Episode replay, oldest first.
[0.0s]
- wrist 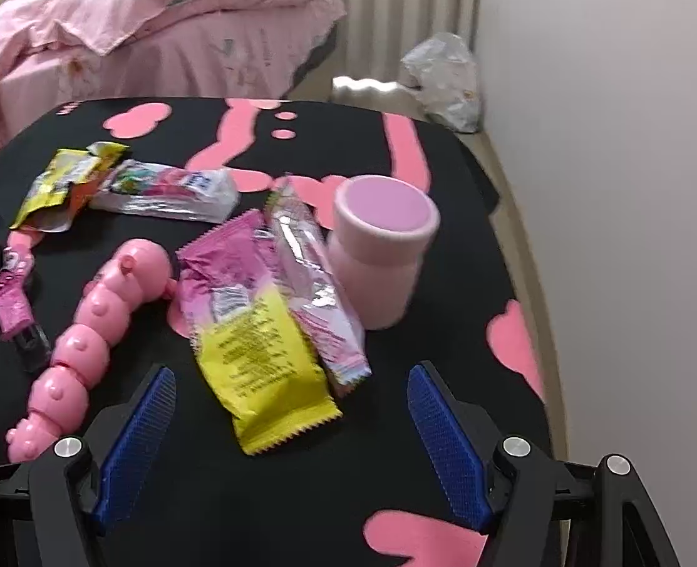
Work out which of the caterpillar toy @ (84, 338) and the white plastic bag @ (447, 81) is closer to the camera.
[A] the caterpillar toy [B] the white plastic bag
A
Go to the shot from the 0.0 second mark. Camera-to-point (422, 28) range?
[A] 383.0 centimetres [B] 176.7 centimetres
B
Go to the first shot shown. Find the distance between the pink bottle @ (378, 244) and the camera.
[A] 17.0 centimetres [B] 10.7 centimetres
A
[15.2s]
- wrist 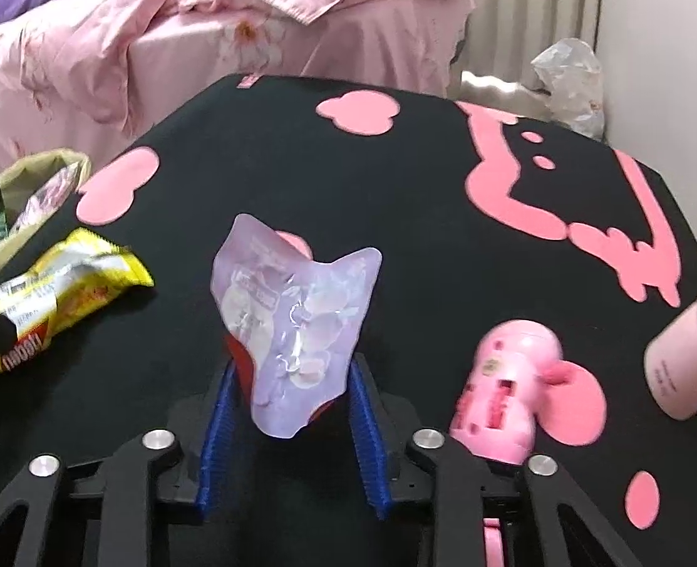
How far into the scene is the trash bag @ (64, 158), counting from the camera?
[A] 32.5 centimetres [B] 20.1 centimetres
A
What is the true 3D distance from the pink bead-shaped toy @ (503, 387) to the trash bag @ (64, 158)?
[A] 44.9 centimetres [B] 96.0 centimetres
A
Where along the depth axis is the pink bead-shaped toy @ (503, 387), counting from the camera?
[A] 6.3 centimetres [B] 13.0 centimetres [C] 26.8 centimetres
B
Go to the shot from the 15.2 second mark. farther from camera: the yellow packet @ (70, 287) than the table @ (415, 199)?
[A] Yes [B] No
B
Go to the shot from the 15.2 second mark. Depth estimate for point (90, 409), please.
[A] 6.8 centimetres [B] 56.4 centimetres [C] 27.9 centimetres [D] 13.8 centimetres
D
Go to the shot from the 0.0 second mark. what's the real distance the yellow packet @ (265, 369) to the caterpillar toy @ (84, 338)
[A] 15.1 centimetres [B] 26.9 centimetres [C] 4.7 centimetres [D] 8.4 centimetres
D
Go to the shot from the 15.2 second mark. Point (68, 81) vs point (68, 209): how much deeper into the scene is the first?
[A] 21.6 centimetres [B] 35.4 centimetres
A
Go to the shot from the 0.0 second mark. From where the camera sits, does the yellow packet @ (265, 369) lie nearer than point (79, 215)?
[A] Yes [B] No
A
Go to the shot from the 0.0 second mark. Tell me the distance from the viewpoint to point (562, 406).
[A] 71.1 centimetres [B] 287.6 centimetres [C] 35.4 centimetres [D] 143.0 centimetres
A
